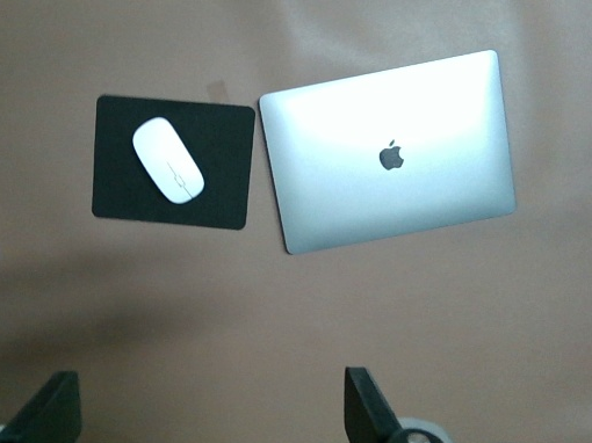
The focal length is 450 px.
Would a 10 cm gap between the fingers be wide enough for the laptop? Return a boolean. -> False
Which way must the laptop move to be centred horizontally in the photo, right or left? -> left
